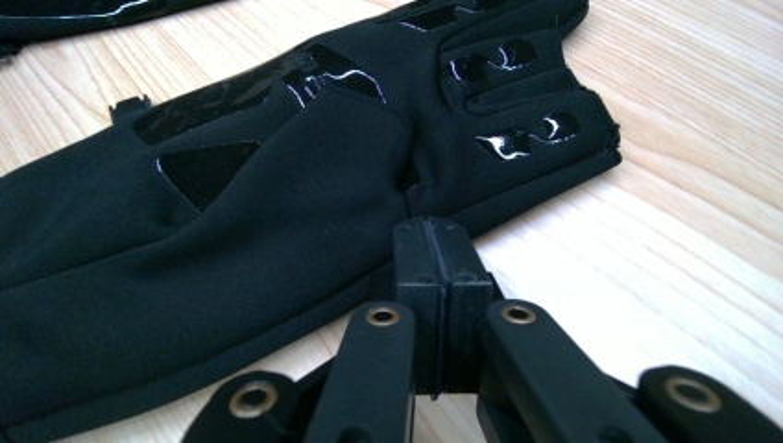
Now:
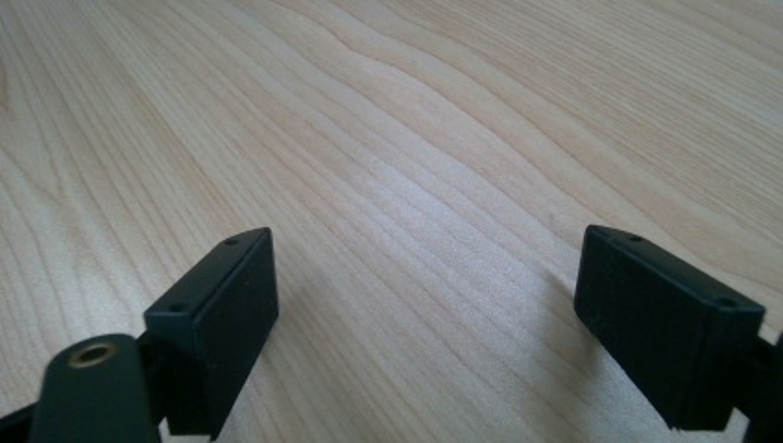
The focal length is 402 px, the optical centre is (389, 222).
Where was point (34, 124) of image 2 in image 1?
[81, 62]
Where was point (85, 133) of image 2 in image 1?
[124, 67]
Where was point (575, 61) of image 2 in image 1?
out of view
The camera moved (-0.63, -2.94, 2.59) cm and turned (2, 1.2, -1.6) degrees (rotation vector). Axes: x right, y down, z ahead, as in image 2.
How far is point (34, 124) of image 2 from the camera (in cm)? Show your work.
In image 1: (81, 62)
Lens distortion: small
Without the rotation = (81, 62) rotated by (-2, -1.2, 1.6) degrees = (76, 67)
Shift in y = 67 - 124 = -57 px
Pixels from centre = 67 - 222 = -155 px
Depth = (focal length * move down - pixels from centre * move ahead) / shift = (402 * (-2.94) - (-155) * 2.59) / (-57) = (-1181.88 - (-401.45)) / (-57) = -780.43 / (-57) = 13.7 cm
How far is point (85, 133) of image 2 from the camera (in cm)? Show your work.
In image 1: (124, 67)
Lens distortion: small
Without the rotation = (124, 67) rotated by (-2, -1.2, 1.6) degrees = (120, 73)
Shift in y = 73 - 133 = -60 px
Pixels from centre = 73 - 222 = -149 px
Depth = (focal length * move down - pixels from centre * move ahead) / shift = (402 * (-2.94) - (-149) * 2.59) / (-60) = (-1181.88 - (-385.91)) / (-60) = -795.97 / (-60) = 13.3 cm
